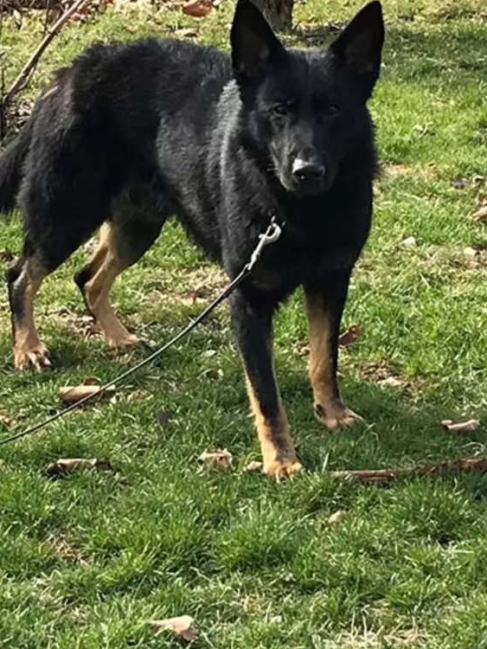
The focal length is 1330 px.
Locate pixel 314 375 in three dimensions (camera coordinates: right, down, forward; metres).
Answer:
(0.26, 0.19, 4.86)

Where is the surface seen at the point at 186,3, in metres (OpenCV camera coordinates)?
(-0.45, -2.51, 10.33)

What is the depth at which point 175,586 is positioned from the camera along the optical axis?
12.8 feet

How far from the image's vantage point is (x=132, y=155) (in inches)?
208

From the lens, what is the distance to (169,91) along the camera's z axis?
512 centimetres

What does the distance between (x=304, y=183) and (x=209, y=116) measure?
0.83 m

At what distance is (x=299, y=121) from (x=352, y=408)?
119cm

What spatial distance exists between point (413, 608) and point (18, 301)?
2.36 m

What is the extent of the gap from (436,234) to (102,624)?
10.3ft

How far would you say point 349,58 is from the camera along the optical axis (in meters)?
4.50

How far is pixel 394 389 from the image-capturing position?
5.12 meters

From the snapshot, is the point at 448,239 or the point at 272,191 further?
the point at 448,239

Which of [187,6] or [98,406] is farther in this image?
[187,6]

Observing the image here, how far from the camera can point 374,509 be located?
4.26 metres

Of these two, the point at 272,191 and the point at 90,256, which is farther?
the point at 90,256

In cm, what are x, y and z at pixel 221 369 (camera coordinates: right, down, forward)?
(-9, 18, 537)

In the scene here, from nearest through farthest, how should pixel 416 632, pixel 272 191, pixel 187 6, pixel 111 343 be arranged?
pixel 416 632 < pixel 272 191 < pixel 111 343 < pixel 187 6

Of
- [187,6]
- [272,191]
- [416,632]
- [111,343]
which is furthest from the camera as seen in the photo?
[187,6]

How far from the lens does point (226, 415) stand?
498 centimetres

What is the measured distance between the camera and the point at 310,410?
5.02 meters

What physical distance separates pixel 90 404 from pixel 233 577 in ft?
4.45

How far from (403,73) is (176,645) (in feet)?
18.1

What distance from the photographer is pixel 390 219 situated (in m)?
6.52
